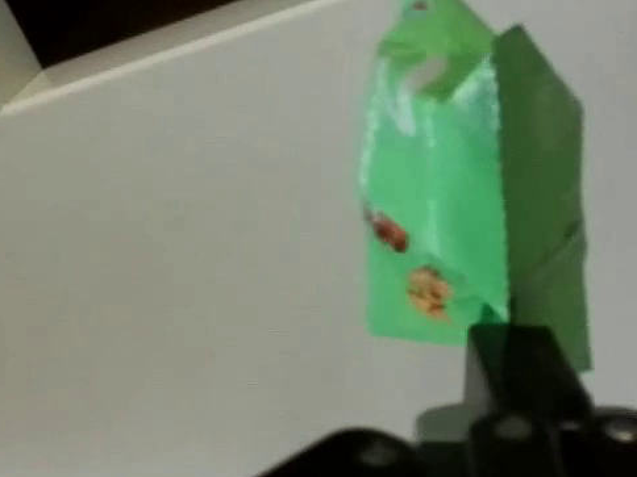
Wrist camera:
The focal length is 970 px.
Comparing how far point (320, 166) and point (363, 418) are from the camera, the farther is point (363, 418).
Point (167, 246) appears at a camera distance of 365 mm.
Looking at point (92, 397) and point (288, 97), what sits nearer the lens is point (288, 97).
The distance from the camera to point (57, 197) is 361 mm.
